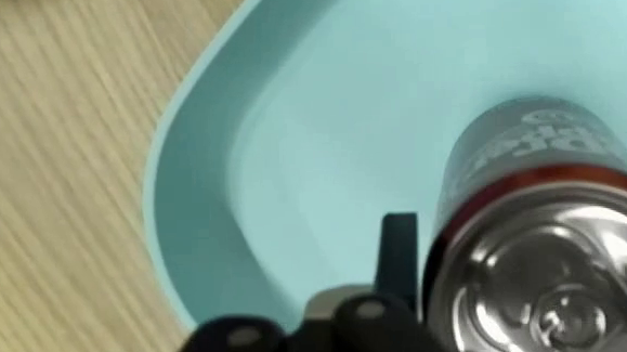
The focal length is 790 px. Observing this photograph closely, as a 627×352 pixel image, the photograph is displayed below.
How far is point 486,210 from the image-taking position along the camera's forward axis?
144 millimetres

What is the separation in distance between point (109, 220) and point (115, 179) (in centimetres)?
1.5

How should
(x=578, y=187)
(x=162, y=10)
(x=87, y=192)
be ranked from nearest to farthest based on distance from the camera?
1. (x=578, y=187)
2. (x=162, y=10)
3. (x=87, y=192)

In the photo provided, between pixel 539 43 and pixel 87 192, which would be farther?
pixel 87 192

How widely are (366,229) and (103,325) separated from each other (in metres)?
0.103

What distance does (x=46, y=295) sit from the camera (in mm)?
295

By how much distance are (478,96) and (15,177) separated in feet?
0.522

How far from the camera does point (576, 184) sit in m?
0.139

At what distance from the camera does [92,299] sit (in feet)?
0.955

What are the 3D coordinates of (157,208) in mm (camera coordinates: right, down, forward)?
(-46, 10, 245)

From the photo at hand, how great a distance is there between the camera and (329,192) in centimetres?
25.8

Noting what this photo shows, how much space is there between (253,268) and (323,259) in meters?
0.023

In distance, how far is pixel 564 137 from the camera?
16.9 centimetres

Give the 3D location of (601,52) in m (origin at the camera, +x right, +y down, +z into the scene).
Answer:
(0.087, -0.037, 0.228)

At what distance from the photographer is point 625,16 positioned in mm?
225

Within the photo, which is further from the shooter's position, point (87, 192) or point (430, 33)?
point (87, 192)

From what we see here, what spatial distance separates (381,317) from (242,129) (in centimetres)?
15.0

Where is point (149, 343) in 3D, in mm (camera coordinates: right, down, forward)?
(-57, 59, 291)

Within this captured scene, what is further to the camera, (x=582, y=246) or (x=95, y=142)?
(x=95, y=142)

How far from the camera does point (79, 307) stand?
11.53 inches

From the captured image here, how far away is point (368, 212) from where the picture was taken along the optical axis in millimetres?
257

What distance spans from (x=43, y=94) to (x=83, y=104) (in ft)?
0.045

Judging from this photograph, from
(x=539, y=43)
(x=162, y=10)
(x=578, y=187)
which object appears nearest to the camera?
(x=578, y=187)
